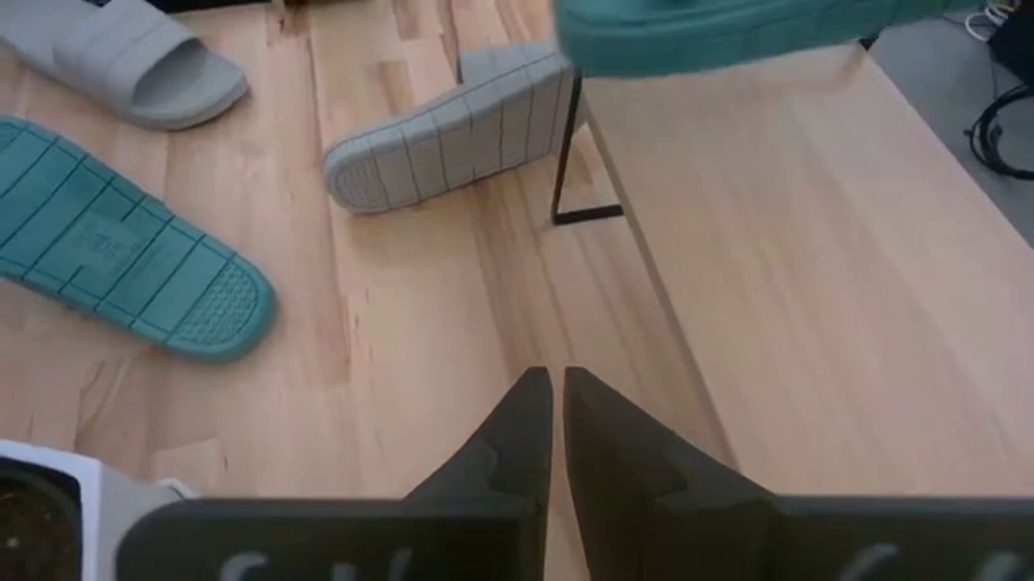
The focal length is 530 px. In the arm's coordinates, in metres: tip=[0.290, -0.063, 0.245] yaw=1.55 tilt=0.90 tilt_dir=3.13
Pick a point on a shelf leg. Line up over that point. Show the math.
Shelf leg: at (588, 213)
Where the gripper would land: (534, 533)
Offset right in the picture ≈ 0.052 m
Offset up in the picture ≈ 0.255 m
Picture right, in the arm's axes = (cos(yaw), sin(yaw)) = (cos(1.55), sin(1.55)) = (0.021, 1.000)
Picture up, in the arm's axes = (-sin(yaw), cos(yaw)) = (-1.000, 0.021)
Move = offset right * picture right + offset up * picture up = 0.052 * (0.021, 1.000) + 0.255 * (-1.000, 0.021) = (-0.254, 0.057) m
Goal = tip + move = (0.290, -0.063) + (-0.254, 0.057) = (0.036, -0.006) m
Distance to move = sqrt((-0.254)^2 + 0.057^2) = 0.260 m
Lined up before the move (within 0.02 m)? 0.260 >= 0.02, so no
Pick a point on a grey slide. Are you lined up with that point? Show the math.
Grey slide: at (453, 137)
Where the gripper would land: (534, 533)
Offset right in the picture ≈ -0.060 m
Offset up in the picture ≈ 0.270 m
Picture right, in the arm's axes = (cos(yaw), sin(yaw)) = (cos(1.55), sin(1.55)) = (0.021, 1.000)
Picture up, in the arm's axes = (-sin(yaw), cos(yaw)) = (-1.000, 0.021)
Move = offset right * picture right + offset up * picture up = -0.060 * (0.021, 1.000) + 0.270 * (-1.000, 0.021) = (-0.271, -0.054) m
Goal = tip + move = (0.290, -0.063) + (-0.271, -0.054) = (0.019, -0.117) m
Distance to move = sqrt((-0.271)^2 + (-0.054)^2) = 0.276 m
Lined up (within 0.02 m)? 0.276 >= 0.02, so no
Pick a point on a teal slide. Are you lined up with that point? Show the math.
Teal slide: at (123, 242)
Where the gripper would land: (534, 533)
Offset right in the picture ≈ -0.288 m
Offset up in the picture ≈ 0.178 m
Picture right, in the arm's axes = (cos(yaw), sin(yaw)) = (cos(1.55), sin(1.55)) = (0.021, 1.000)
Picture up, in the arm's axes = (-sin(yaw), cos(yaw)) = (-1.000, 0.021)
Move = offset right * picture right + offset up * picture up = -0.288 * (0.021, 1.000) + 0.178 * (-1.000, 0.021) = (-0.184, -0.284) m
Goal = tip + move = (0.290, -0.063) + (-0.184, -0.284) = (0.106, -0.347) m
Distance to move = sqrt((-0.184)^2 + (-0.284)^2) = 0.338 m
Lined up (within 0.02 m)? 0.338 >= 0.02, so no
